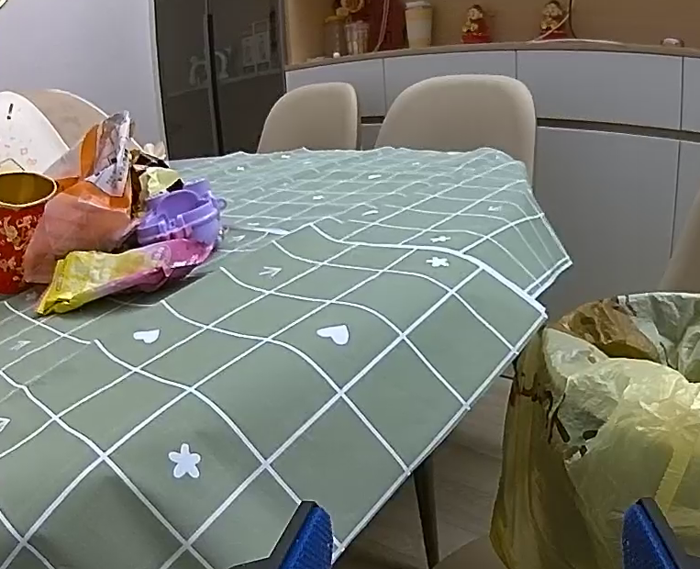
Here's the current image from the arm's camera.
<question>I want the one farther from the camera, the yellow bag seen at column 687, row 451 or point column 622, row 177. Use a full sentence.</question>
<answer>Given the yellow bag seen at column 687, row 451 and point column 622, row 177, the farther one from the lens is point column 622, row 177.</answer>
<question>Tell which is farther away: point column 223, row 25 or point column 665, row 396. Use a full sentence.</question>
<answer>Between point column 223, row 25 and point column 665, row 396, the more distant from the lens is point column 223, row 25.</answer>
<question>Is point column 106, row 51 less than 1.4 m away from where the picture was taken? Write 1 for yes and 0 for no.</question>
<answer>0</answer>
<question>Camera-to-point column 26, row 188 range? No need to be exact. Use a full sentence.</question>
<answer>Point column 26, row 188 has a depth from the camera of 0.43 m.</answer>
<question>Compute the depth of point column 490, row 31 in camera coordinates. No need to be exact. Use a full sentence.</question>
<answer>From the lens, point column 490, row 31 is about 1.60 m away.</answer>
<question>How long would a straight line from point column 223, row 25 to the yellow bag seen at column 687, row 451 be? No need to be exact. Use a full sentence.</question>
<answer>A straight line from point column 223, row 25 to the yellow bag seen at column 687, row 451 would be 2.19 m long.</answer>
